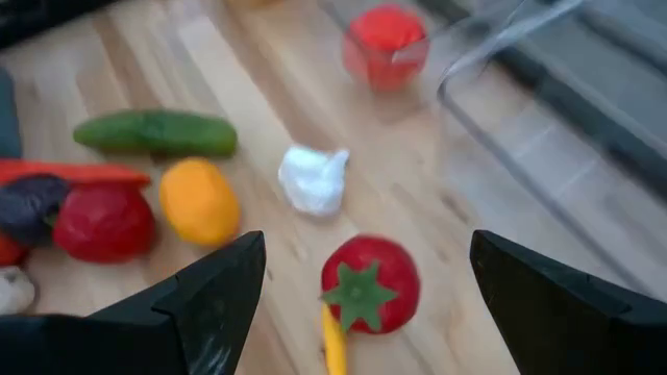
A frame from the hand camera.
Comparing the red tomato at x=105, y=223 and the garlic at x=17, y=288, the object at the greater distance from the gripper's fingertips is the garlic.
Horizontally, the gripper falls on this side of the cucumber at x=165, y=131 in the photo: right
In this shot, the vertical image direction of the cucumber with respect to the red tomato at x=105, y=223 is up.
